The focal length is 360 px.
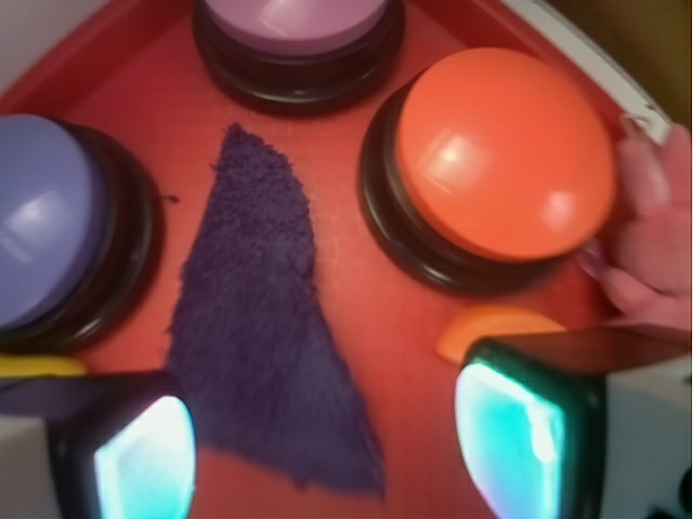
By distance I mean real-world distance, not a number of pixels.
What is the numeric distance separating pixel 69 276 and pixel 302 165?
0.088 metres

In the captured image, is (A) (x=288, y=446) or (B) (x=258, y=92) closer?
(A) (x=288, y=446)

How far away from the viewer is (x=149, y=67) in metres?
0.147

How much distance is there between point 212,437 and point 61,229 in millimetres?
79

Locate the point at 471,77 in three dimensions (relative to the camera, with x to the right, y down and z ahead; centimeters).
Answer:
(4.5, -5.9, 10.9)

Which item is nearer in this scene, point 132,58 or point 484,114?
point 484,114

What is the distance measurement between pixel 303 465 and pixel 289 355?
35 mm

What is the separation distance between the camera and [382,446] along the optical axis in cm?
12.2

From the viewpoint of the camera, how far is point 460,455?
4.84 inches

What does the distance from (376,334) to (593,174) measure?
8.8 centimetres

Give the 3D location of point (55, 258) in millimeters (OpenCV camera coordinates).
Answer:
(-82, -2, 103)

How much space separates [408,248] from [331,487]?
0.285 ft

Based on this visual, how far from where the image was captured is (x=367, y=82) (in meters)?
0.140

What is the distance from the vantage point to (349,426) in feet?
0.361

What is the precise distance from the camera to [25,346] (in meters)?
0.111

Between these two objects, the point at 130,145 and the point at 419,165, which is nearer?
the point at 419,165

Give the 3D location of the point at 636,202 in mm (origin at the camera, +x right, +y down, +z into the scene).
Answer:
(104, -21, 113)

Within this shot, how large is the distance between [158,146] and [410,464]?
0.153m

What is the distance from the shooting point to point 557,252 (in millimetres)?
104

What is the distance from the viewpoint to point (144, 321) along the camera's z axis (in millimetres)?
128

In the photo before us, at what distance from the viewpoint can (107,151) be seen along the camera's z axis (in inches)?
4.79
